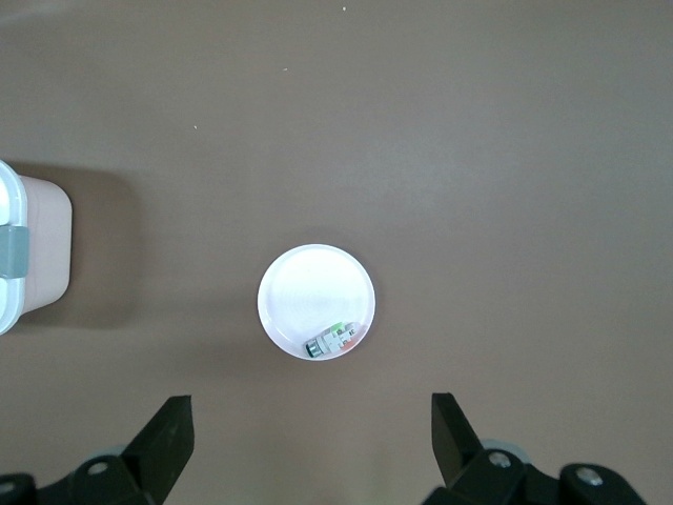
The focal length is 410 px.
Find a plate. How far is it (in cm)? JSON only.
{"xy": [317, 286], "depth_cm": 65.5}
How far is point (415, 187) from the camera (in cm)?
64.3
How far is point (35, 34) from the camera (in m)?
0.635
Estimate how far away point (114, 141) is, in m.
0.644
